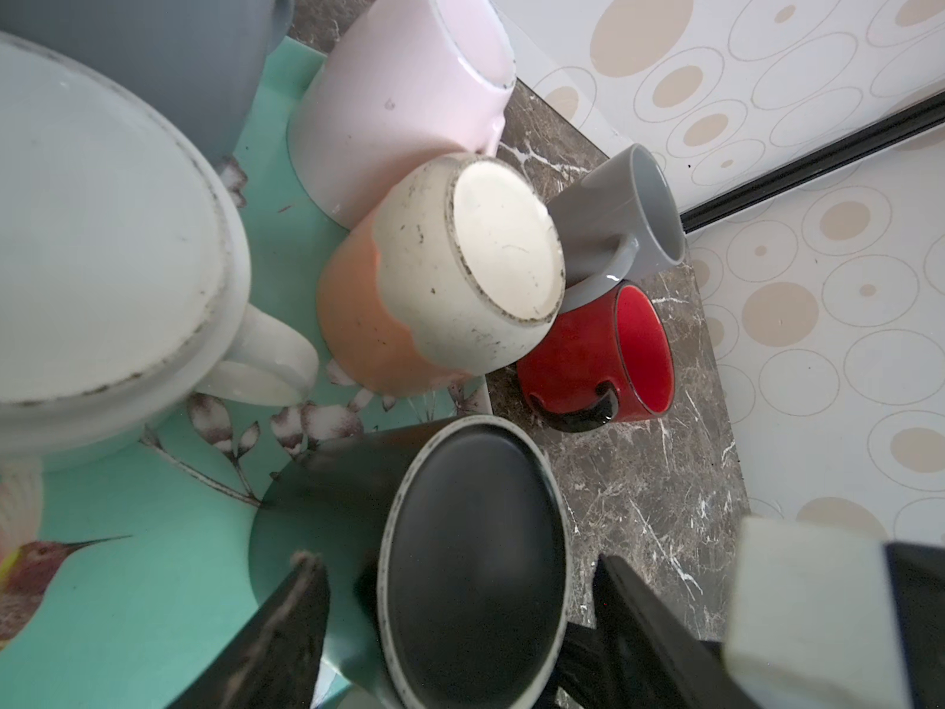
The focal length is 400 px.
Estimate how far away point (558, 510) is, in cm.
13.7
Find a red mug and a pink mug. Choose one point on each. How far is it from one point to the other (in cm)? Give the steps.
Red mug: pixel (598, 373), depth ≈ 25.0 cm
Pink mug: pixel (409, 92), depth ≈ 16.1 cm
Offset across the image ≈ 15.4 cm
Depth offset = 25.0 - 16.1 = 8.9 cm
Total distance = sqrt(offset across the image^2 + depth offset^2) = sqrt(15.4^2 + 8.9^2) = 17.8 cm
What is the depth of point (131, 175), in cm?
8.8
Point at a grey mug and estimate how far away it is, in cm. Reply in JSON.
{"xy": [613, 215], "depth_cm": 24.7}
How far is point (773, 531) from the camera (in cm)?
7.2
